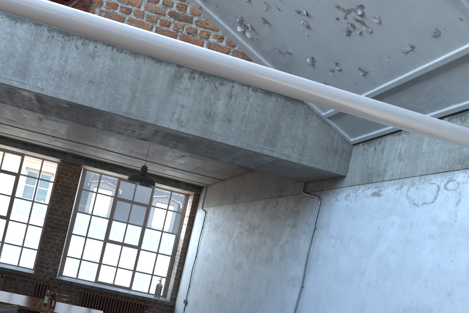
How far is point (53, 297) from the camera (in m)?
8.646
